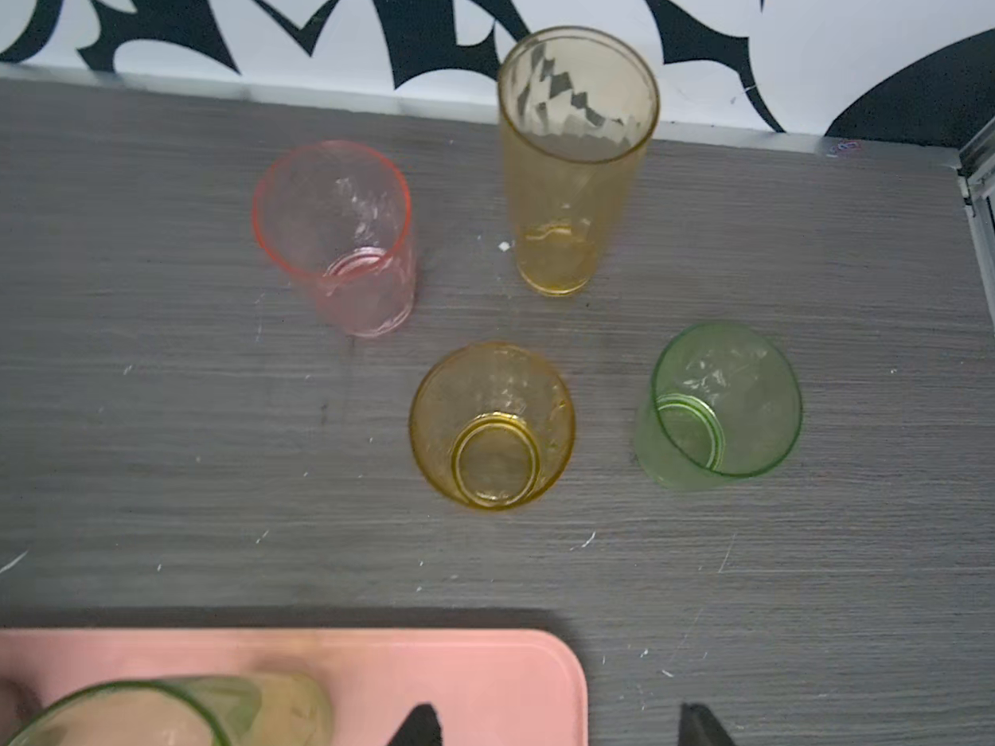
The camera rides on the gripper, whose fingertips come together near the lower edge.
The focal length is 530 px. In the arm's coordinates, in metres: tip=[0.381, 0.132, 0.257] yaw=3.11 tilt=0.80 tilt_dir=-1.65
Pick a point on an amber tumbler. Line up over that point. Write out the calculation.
Amber tumbler: at (577, 89)
Spot straight below the gripper: (540, 651)
Error right in the picture ≈ 0.017 m
Error up in the picture ≈ 0.290 m
Picture right, in the arm's axes = (cos(yaw), sin(yaw)) = (cos(3.11), sin(3.11)) = (-1.000, 0.032)
Picture up, in the arm's axes = (-sin(yaw), cos(yaw)) = (-0.032, -1.000)
Move = error right × picture right + error up × picture up = 0.017 × (-1.000, 0.032) + 0.290 × (-0.032, -1.000) = (-0.026, -0.289) m
Target = tip + move = (0.381, 0.132) + (-0.026, -0.289) = (0.355, -0.157) m
Distance to move = √((-0.026)² + (-0.289)²) = 0.290 m
Already lined up (within 0.02 m)? 0.290 ≥ 0.02, so no
